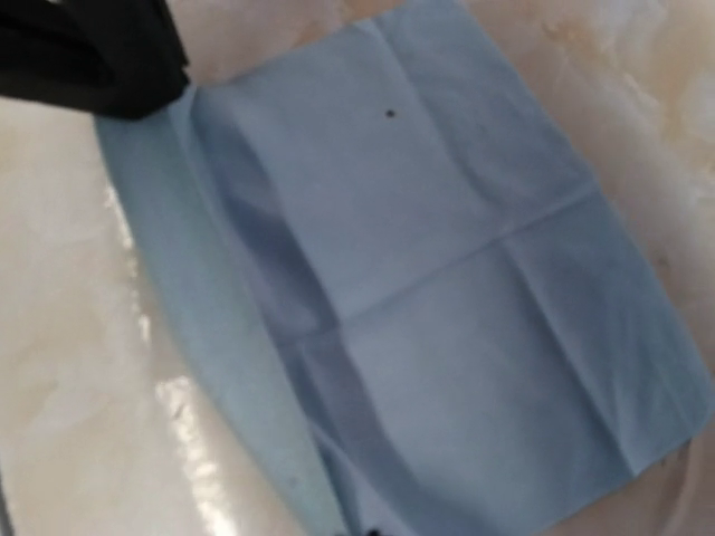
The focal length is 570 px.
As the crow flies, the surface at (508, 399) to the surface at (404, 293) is 3.3 centimeters.
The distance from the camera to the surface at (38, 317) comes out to 13.3 centimeters.
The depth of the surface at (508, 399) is 12.2 centimeters.
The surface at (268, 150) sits 14.1 centimeters from the camera.
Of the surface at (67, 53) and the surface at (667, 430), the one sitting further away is the surface at (667, 430).
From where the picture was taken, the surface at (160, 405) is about 12.6 centimeters away.
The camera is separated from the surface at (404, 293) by 13.0 centimeters.
